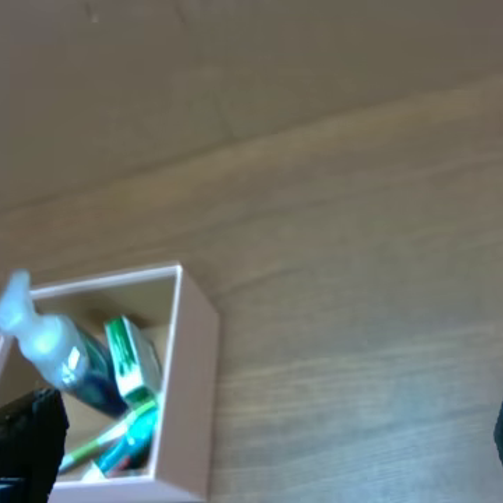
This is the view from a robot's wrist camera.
[request] Where does the box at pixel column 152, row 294 sit laterally compared with the fingertips?
[reply] 128 mm to the left
[request] How far does the camera sit from the bottle?
[reply] approx. 399 mm
[request] sideways offset the bottle vs gripper
[reply] 183 mm to the left
[request] Along the line the hand is pointing, how far ahead of the fingertips does the box lie?
[reply] approx. 337 mm
